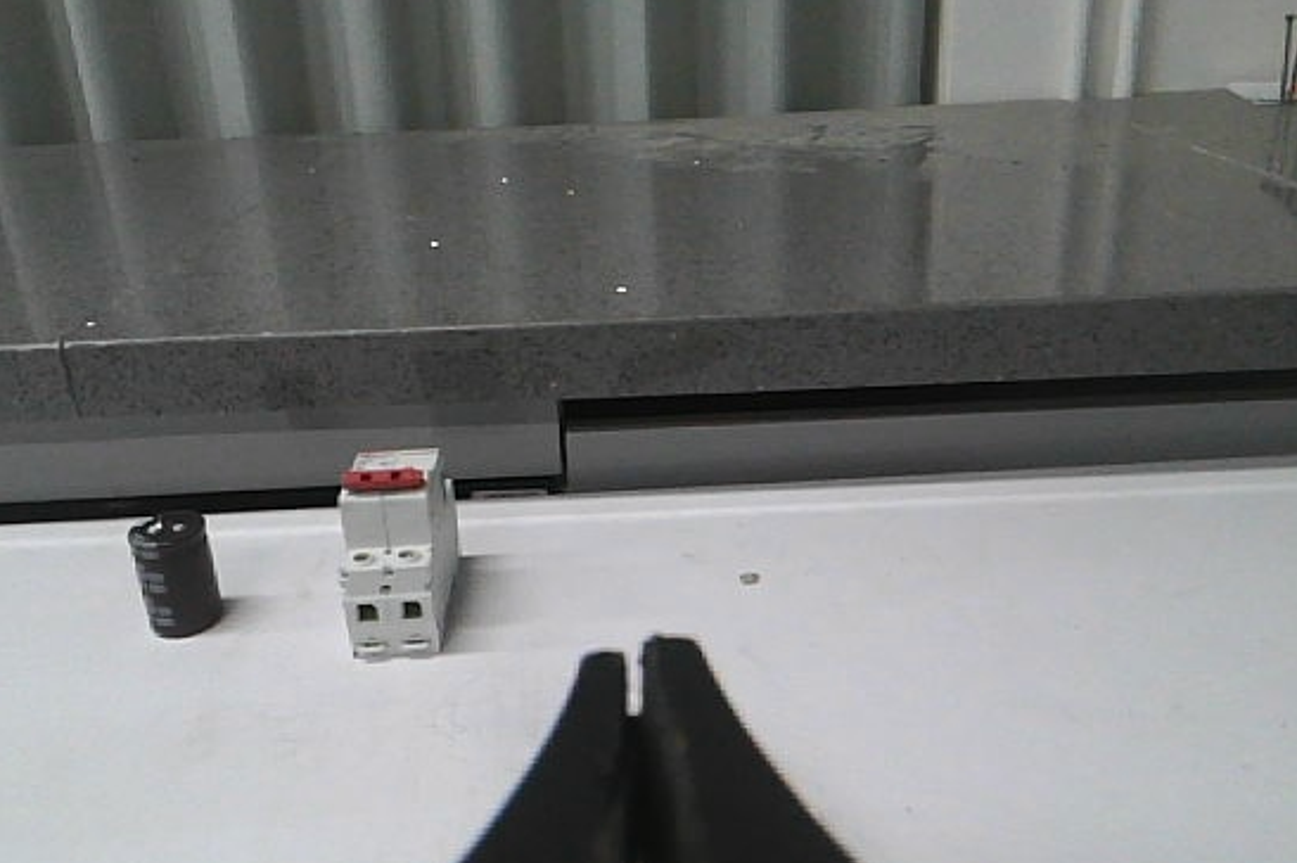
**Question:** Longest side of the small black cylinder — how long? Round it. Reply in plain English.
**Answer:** I'd put the small black cylinder at 2in.

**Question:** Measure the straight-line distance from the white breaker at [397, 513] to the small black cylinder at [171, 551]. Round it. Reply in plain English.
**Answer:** Somewhere around 4in.

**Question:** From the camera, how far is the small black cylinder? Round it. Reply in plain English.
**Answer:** 19in.

